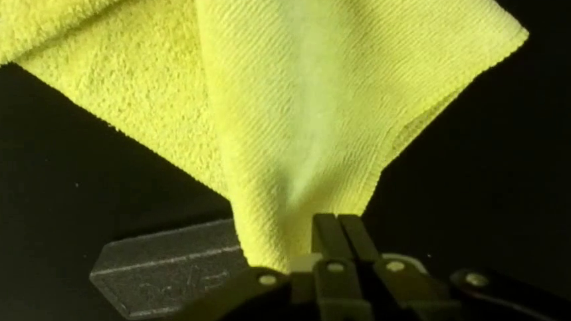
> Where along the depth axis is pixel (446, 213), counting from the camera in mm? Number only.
283
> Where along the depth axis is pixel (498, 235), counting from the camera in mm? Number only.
285
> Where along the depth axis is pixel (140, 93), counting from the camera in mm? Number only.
255
